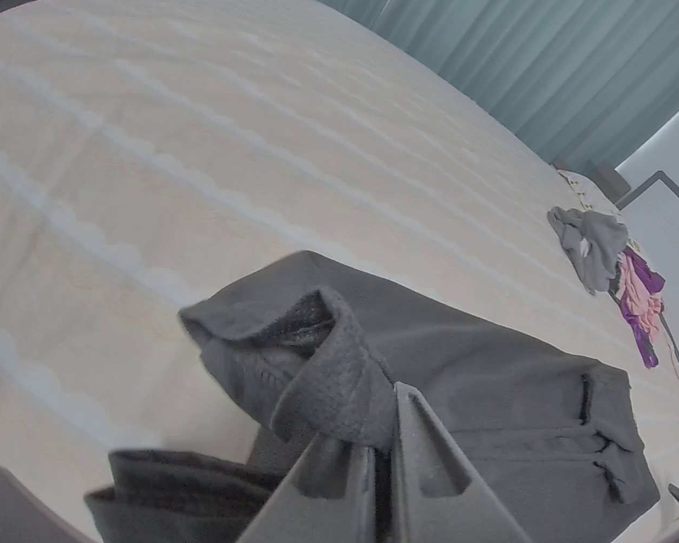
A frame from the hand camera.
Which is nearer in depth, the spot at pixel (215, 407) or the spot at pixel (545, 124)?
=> spot at pixel (215, 407)
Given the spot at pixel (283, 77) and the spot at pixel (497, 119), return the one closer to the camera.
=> spot at pixel (283, 77)
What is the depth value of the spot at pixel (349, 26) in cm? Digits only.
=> 78.3
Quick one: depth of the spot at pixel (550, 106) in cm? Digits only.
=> 111.2
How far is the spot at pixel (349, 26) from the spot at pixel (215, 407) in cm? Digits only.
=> 114.4
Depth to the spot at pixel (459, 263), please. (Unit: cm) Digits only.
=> 26.7
